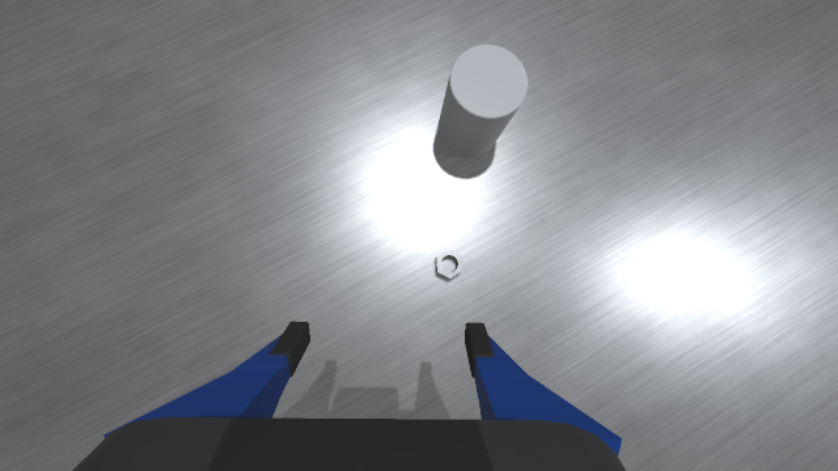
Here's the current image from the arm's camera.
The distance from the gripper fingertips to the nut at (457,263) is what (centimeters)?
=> Distance is 11.6 cm.
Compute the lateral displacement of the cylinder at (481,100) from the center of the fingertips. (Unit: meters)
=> About 0.042 m to the right.
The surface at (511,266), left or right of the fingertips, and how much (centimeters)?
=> About 7.1 cm to the right.
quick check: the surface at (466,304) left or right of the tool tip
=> My answer: right.
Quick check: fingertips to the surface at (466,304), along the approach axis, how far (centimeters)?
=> 10.4 cm or so.
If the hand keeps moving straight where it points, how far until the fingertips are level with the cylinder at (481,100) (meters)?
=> Approximately 0.096 m.
